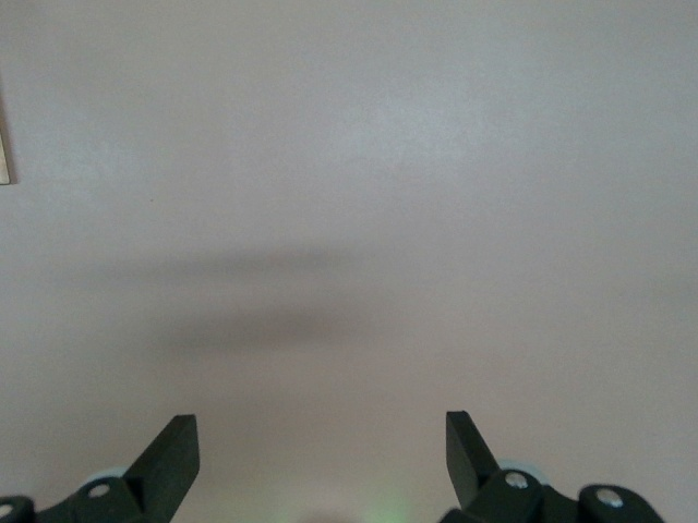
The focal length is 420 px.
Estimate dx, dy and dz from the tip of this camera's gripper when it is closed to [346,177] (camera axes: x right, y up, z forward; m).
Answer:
(0.003, 0.176, 0.404)

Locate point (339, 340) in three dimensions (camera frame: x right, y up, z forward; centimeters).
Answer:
(-1.7, -11.1, 61.0)

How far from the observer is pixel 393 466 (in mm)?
647

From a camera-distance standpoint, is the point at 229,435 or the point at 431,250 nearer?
the point at 431,250

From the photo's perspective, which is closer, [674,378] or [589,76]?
[589,76]

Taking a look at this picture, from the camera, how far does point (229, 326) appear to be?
605mm

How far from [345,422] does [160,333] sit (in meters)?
0.300

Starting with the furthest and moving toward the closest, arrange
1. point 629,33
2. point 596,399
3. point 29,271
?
point 596,399 → point 29,271 → point 629,33

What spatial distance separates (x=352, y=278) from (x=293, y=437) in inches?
10.35

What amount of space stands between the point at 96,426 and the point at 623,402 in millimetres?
796

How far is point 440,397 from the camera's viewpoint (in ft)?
2.055

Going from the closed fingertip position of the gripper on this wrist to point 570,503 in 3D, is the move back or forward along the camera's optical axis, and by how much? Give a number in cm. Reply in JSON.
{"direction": "back", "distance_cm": 6.2}

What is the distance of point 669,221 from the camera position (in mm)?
579

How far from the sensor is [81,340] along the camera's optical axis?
1.996ft

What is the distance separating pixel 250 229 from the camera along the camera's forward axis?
1.903 feet

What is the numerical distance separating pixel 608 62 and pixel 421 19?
24.9 centimetres

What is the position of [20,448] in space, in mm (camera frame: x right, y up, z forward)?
(-506, -283, 639)

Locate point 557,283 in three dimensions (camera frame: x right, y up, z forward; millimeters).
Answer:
(292, -29, 595)

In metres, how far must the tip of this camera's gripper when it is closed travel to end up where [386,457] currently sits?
0.539

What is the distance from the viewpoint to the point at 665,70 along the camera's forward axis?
0.543 metres

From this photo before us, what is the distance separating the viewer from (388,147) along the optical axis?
561 millimetres

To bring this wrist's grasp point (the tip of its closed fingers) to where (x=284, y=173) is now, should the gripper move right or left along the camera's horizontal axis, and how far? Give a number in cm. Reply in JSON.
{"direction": "left", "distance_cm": 8.0}

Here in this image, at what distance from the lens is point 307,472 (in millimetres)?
649

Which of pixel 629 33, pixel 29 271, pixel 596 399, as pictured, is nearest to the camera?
pixel 629 33

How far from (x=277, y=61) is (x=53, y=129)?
12.23 inches

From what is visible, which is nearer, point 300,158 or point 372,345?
point 300,158

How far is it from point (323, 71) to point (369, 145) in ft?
0.363
